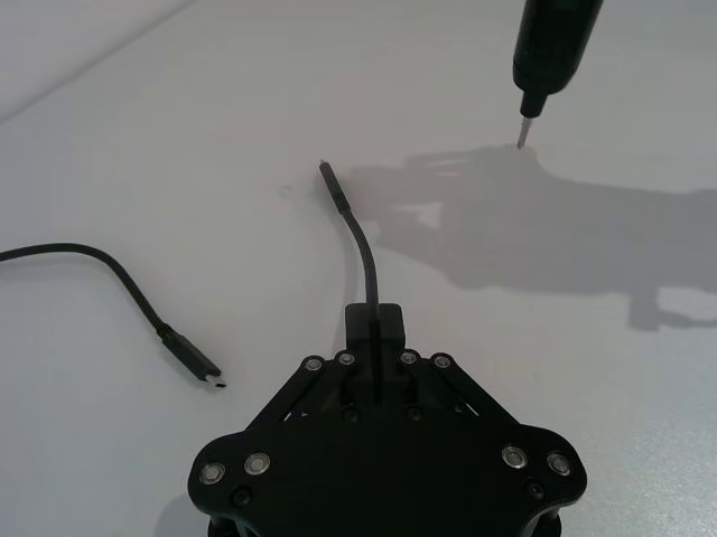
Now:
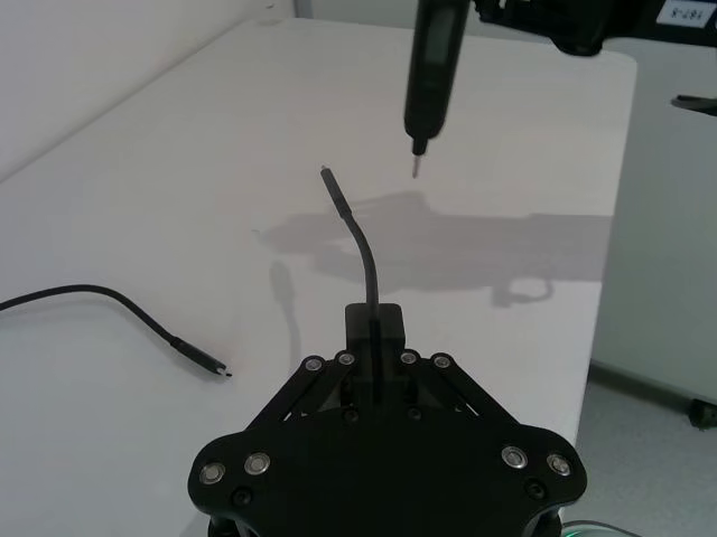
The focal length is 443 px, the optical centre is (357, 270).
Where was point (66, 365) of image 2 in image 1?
[33, 342]
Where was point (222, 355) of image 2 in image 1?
[222, 350]
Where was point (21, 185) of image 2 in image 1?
[38, 113]
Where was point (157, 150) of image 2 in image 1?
[194, 78]
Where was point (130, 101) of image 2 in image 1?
[174, 20]
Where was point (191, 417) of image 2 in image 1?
[166, 437]
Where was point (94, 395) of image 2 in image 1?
[56, 388]
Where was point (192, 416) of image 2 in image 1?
[168, 435]
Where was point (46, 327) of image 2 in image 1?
[23, 289]
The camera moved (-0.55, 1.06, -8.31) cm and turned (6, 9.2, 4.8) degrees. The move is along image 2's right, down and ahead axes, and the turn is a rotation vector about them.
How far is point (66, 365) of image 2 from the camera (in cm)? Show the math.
Match in image 1: (33, 342)
Lens distortion: small
Without the rotation = (33, 342) rotated by (-6, -9.2, -4.8) degrees = (-93, 441)
Parallax in x = -93 − 66 = -159 px
Pixels from centre = -93 − 357 = -450 px
Depth = (focal length × move right − pixels from centre × move ahead) ÷ parallax = (443 × (-0.55) − (-450) × (-8.31)) ÷ (-159) = (-243.65 − 3739.5) ÷ (-159) = -3983.15 ÷ (-159) = 25.1 cm
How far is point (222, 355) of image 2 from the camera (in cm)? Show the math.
Match in image 1: (222, 350)
Lens distortion: small
Without the rotation = (222, 350) rotated by (-6, -9.2, -4.8) degrees = (145, 421)
Parallax in x = 145 − 222 = -77 px
Pixels from centre = 145 − 357 = -212 px
Depth = (focal length × move right − pixels from centre × move ahead) ÷ parallax = (443 × (-0.55) − (-212) × (-8.31)) ÷ (-77) = (-243.65 − 1761.72) ÷ (-77) = -2005.37 ÷ (-77) = 26.0 cm
